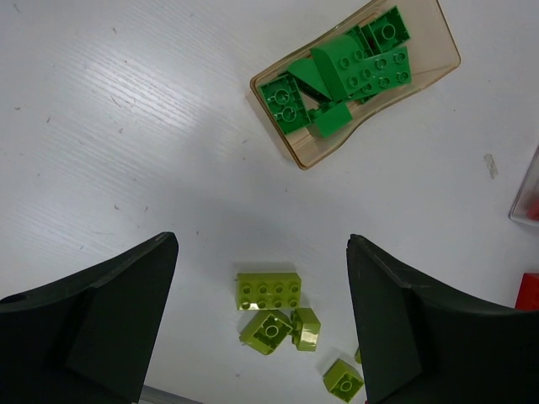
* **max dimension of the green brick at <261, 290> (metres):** 0.062
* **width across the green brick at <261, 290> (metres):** 0.035
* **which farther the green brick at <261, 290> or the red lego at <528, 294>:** red lego
